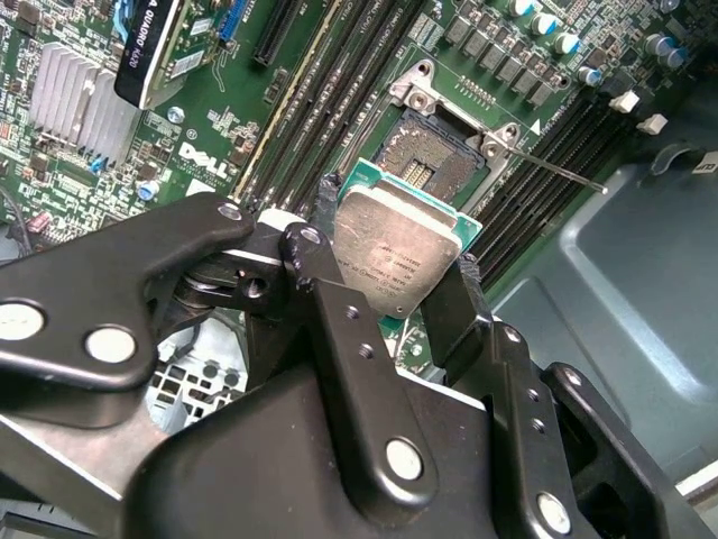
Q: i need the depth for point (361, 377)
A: 0.074 meters.
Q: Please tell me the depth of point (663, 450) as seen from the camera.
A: 0.156 meters.
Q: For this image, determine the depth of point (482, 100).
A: 0.219 meters.
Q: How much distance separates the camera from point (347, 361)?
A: 0.076 meters.
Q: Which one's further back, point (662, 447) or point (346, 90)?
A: Point (346, 90).
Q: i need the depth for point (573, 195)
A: 0.246 meters.
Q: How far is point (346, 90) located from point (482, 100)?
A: 0.068 meters.
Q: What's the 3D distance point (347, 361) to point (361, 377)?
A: 0.004 meters.
